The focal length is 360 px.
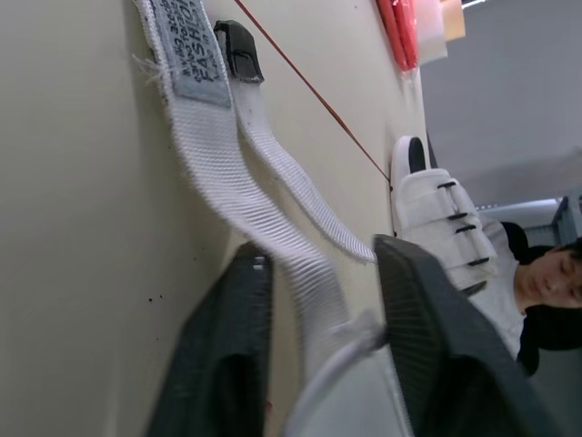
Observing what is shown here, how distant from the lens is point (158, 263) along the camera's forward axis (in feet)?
0.261

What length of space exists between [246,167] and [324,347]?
0.056 metres

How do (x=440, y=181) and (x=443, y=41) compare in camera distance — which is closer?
(x=440, y=181)

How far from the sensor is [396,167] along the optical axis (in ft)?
1.048

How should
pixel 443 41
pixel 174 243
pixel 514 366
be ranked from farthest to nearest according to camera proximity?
pixel 443 41
pixel 174 243
pixel 514 366

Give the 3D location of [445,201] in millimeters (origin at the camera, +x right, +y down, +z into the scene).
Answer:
(129, -14, 301)

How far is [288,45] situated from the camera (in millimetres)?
163

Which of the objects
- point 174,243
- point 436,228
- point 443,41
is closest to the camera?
point 174,243

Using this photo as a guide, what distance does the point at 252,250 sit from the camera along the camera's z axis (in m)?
0.088

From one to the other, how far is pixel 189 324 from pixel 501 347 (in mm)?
60

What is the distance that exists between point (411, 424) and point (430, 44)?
0.472 metres

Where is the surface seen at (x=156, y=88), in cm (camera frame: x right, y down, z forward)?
(-3.4, -3.2, 8.9)

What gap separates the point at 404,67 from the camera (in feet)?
1.472

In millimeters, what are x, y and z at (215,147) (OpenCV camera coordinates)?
(-20, -18, 93)

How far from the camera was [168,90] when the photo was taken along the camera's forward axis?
87mm

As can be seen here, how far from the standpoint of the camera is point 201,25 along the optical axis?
0.099 metres

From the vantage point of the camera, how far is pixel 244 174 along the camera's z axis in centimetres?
10.1

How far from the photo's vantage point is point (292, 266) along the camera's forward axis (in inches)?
3.56

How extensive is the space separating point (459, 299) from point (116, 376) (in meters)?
0.068

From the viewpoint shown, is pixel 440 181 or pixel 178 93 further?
pixel 440 181

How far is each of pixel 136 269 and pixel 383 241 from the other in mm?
63

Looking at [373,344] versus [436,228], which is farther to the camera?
[436,228]
